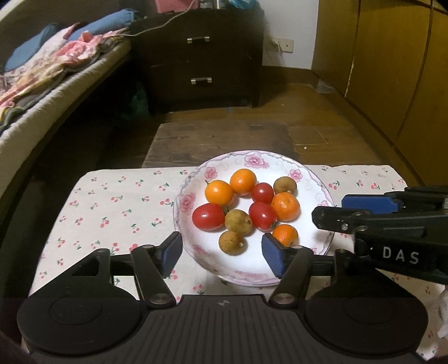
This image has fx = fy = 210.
Pushing the cherry-print cloth at pixel <119, 210> from its right side in the image, would it travel toward the middle or the edge of the photo? the edge
Would turning the camera left reduce the error in centring the cherry-print cloth at pixel <119, 210>? yes
